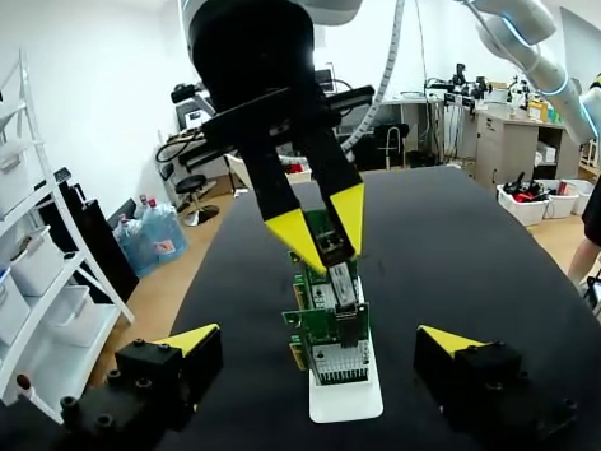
Along the viewing direction, how far away is the upright green circuit boards at column 330, row 333? I need it in cm. 20.1 cm.
Which is farther from the spot the photo was taken from, the small silver metal optical module at column 341, row 284 or point column 180, row 61? Point column 180, row 61.
I want to know how far point column 403, row 395 is from the camera. I need it in cm. 23.9 cm.
How long would a straight line from point column 150, row 325 to the small silver metal optical module at column 341, row 284 be? I need it in cm. 162.7 cm.
How far does point column 150, row 325 lie from the point of view of this shot? I need it in cm. 136.3 cm.
Distance of point column 129, row 198 from the lens? I need it in cm. 210.2 cm.
What's the length of the vector from the upright green circuit boards at column 330, row 333 to point column 129, row 198? I need it in cm. 251.3 cm.
